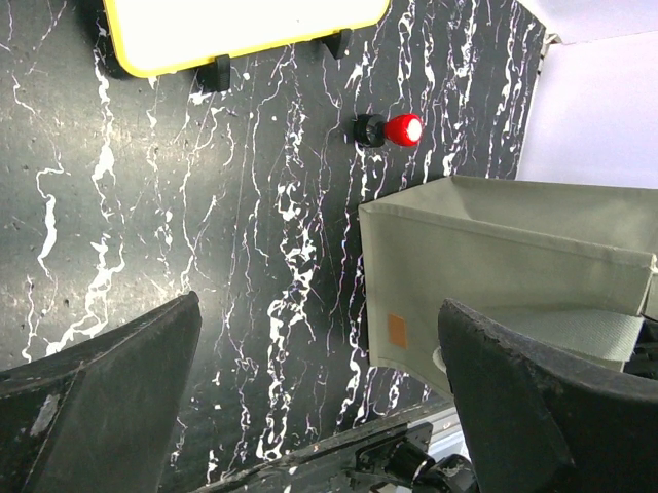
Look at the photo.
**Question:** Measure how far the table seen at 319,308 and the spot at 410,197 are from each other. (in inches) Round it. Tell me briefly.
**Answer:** It's about 8 inches.

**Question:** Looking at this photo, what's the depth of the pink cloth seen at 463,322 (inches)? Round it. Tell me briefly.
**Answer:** I don't see the pink cloth anywhere in the frame.

